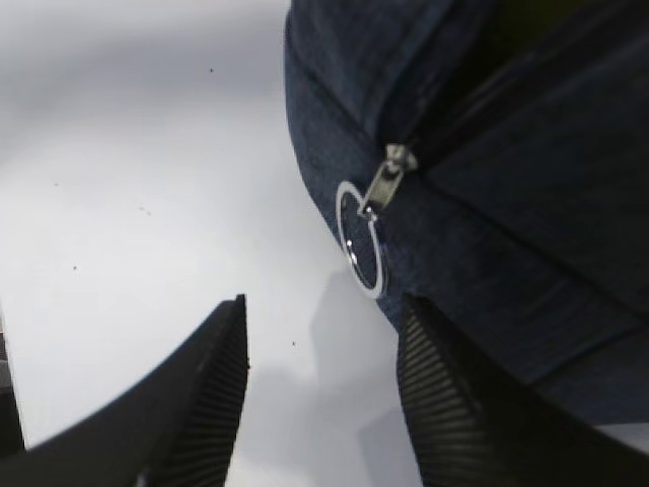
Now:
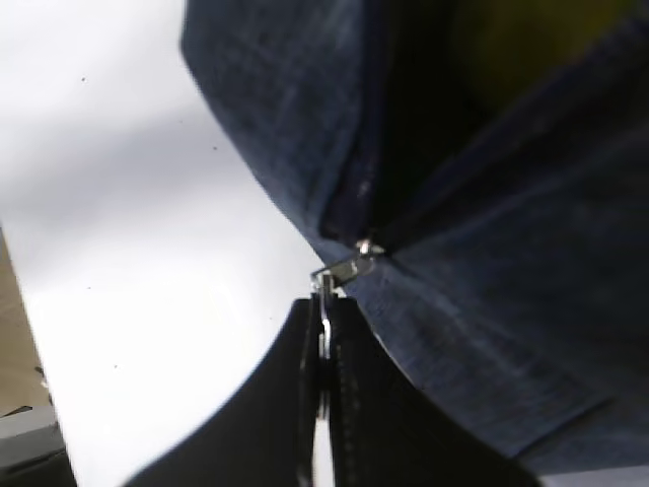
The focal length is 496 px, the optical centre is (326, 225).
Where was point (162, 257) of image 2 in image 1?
[141, 173]
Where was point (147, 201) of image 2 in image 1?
[131, 115]
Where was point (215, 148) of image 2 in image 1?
[212, 76]
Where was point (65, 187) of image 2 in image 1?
[40, 85]
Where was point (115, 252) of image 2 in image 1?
[88, 160]
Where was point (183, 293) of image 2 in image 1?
[159, 213]
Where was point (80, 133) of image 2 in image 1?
[64, 34]
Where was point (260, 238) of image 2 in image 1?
[248, 172]
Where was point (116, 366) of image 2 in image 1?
[74, 276]
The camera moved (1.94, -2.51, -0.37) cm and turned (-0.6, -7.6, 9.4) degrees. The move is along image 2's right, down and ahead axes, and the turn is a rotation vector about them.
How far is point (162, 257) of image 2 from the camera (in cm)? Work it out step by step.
In image 1: (141, 173)
Lens distortion: small
Corrected for the turn = (141, 173) rotated by (0.6, 7.6, -9.4) degrees = (206, 194)
Parallax in y = 194 - 257 = -63 px
Pixels from centre = 194 - 225 = -31 px
Depth = (focal length × move down - pixels from centre × move ahead) / parallax = (496 × (-2.51) - (-31) × (-0.37)) / (-63) = (-1244.96 - 11.47) / (-63) = -1256.43 / (-63) = 19.9 cm
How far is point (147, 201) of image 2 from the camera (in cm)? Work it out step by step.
In image 1: (131, 115)
Lens distortion: small
Corrected for the turn = (131, 115) rotated by (0.6, 7.6, -9.4) degrees = (188, 141)
Parallax in y = 141 - 201 = -60 px
Pixels from centre = 141 - 225 = -84 px
Depth = (focal length × move down - pixels from centre × move ahead) / parallax = (496 × (-2.51) - (-84) × (-0.37)) / (-60) = (-1244.96 - 31.08) / (-60) = -1276.04 / (-60) = 21.3 cm
